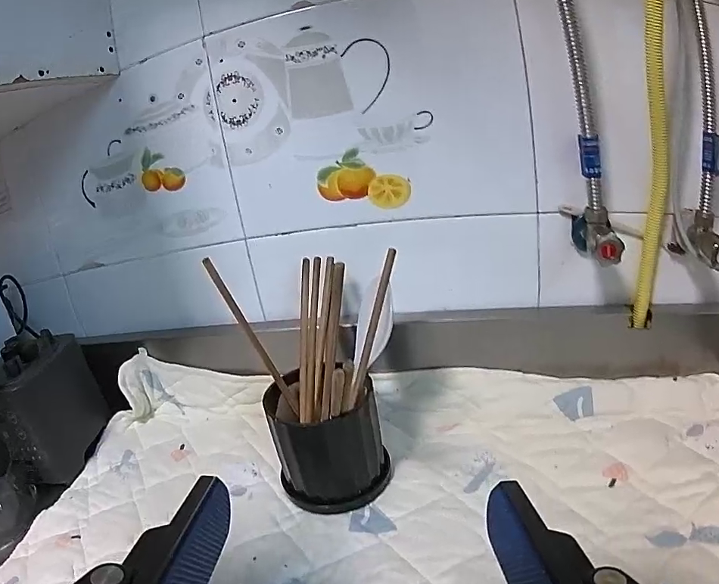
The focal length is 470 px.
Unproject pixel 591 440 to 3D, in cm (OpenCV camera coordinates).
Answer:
(24.7, 15.0, 43.0)

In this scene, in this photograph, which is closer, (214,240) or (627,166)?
(627,166)

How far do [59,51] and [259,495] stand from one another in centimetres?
53.6

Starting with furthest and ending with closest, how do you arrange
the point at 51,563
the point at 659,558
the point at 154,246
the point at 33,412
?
the point at 154,246 > the point at 33,412 > the point at 51,563 > the point at 659,558

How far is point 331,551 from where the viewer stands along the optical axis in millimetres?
365

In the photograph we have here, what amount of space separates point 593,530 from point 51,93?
2.391 ft

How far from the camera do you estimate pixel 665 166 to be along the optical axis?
0.382m

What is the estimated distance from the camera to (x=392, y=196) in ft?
1.613

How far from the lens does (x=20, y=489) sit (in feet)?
1.455

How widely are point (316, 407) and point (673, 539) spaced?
0.365 meters

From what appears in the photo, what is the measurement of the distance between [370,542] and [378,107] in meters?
0.424

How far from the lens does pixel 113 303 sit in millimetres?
620

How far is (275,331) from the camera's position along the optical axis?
1.813 feet

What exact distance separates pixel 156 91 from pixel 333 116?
8.72 inches

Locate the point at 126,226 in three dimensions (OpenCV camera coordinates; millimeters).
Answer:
(-311, -96, 566)

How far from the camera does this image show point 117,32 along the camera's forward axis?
459mm

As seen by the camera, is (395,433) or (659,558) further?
(395,433)

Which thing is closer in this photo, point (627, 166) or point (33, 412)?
point (627, 166)

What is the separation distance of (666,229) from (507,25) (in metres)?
0.275

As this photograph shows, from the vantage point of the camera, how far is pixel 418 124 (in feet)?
1.498

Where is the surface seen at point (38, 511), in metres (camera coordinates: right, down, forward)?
(-0.421, 0.268, 0.446)

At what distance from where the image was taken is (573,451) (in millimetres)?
423

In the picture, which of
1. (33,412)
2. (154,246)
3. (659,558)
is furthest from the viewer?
(154,246)
